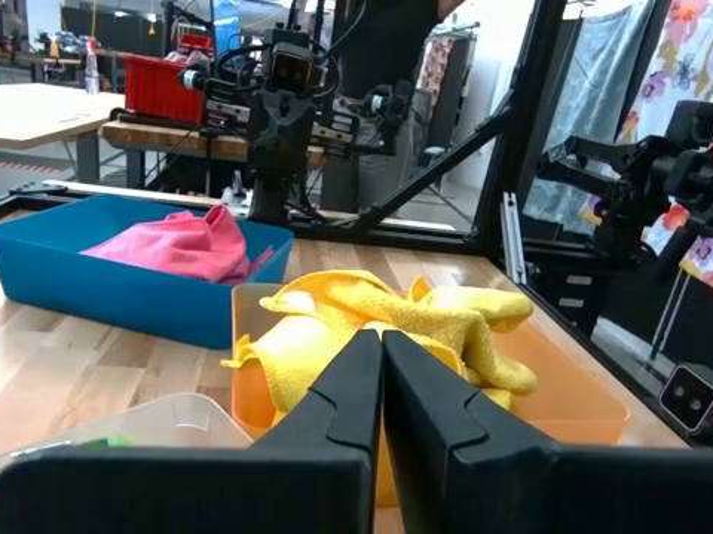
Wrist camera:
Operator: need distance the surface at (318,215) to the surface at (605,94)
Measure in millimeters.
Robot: 2999
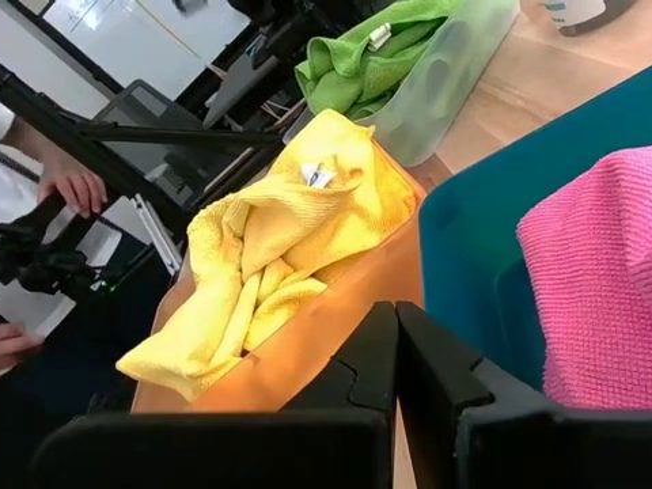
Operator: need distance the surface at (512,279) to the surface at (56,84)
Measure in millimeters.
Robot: 3619
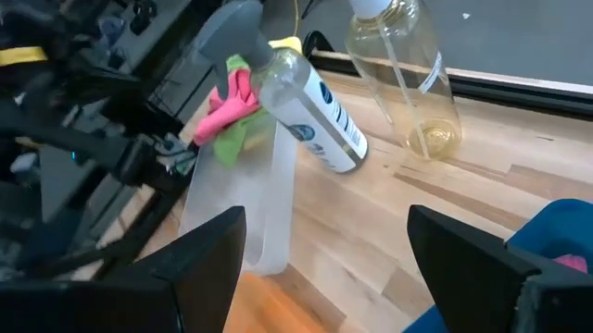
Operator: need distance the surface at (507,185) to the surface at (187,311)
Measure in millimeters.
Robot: 369
